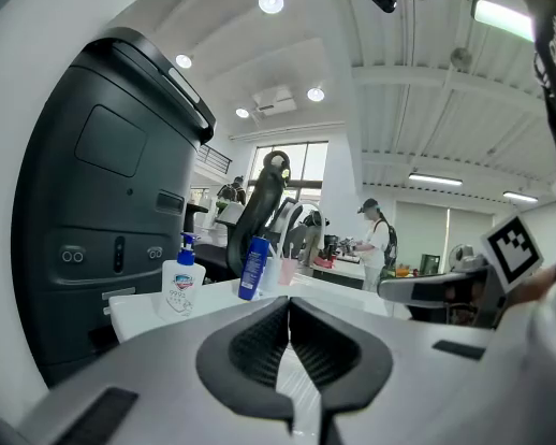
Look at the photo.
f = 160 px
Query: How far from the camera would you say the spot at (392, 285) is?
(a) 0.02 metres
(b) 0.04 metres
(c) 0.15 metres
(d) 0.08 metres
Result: (c)
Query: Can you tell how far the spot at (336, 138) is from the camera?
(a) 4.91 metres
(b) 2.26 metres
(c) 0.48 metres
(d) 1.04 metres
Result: (a)
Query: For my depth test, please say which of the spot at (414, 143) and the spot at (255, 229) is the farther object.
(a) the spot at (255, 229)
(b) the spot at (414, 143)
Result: (b)
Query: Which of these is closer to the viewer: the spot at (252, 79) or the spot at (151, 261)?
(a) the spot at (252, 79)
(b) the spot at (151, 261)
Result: (b)
